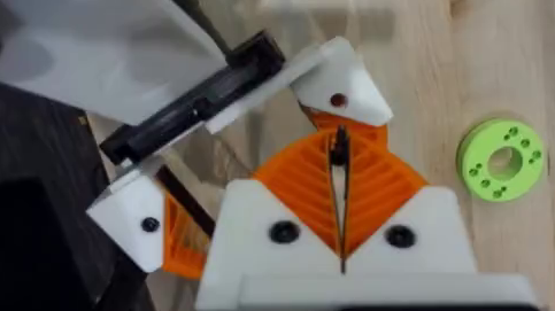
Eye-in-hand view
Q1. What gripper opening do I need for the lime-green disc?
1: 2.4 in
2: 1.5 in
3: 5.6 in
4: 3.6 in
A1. 4

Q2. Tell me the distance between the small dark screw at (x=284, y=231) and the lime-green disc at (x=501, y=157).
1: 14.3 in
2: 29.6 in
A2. 1

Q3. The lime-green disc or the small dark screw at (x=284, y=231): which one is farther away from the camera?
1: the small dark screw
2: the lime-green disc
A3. 2

